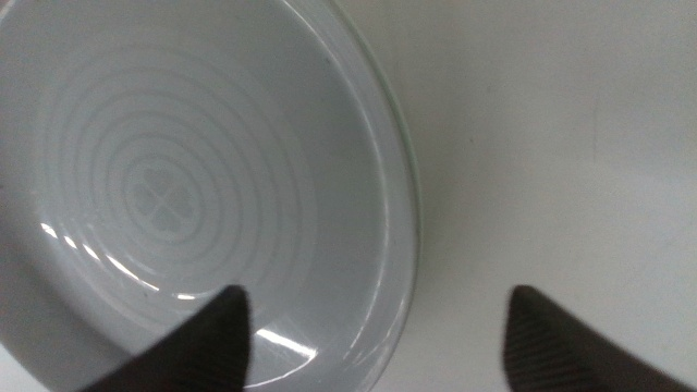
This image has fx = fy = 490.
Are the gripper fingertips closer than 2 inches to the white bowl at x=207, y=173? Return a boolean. false
